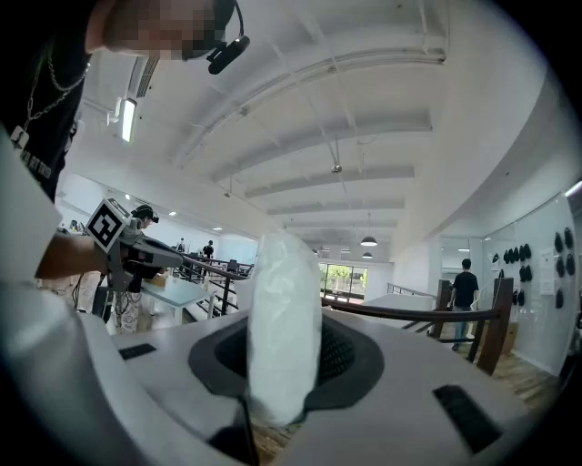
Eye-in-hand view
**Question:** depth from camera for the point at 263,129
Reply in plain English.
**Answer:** The estimated depth of the point at 263,129 from the camera is 2.18 meters.

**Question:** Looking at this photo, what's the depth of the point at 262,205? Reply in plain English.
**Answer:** Relative to the camera, the point at 262,205 sits at a depth of 5.65 meters.

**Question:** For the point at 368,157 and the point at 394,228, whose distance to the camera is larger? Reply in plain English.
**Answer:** As for the point at 368,157 and the point at 394,228, the farther away is the point at 394,228.

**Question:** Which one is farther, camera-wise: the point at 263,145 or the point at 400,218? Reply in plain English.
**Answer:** Given the point at 263,145 and the point at 400,218, the farther one from the lens is the point at 400,218.

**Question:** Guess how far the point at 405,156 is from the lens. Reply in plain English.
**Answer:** The camera is separated from the point at 405,156 by 2.13 meters.

